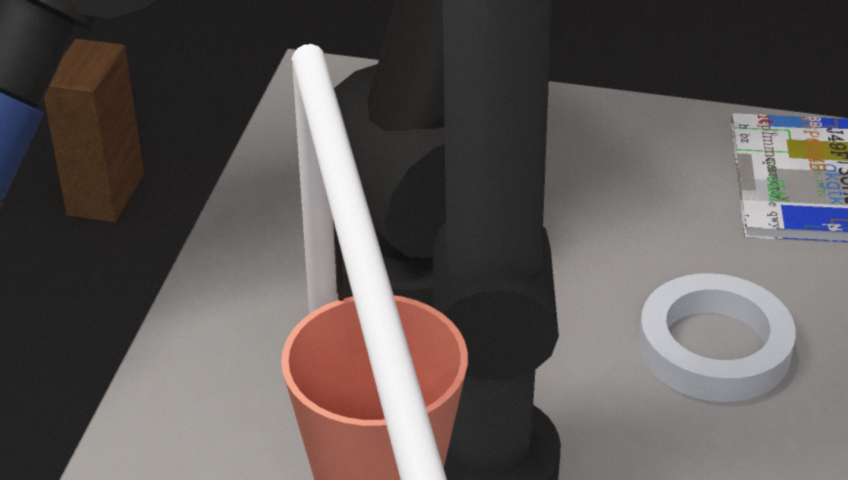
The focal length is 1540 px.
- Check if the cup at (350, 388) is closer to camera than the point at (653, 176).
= Yes.
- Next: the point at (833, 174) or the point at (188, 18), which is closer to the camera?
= point at (833, 174)
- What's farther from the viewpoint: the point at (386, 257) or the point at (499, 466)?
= point at (386, 257)
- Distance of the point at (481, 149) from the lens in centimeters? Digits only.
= 84.1
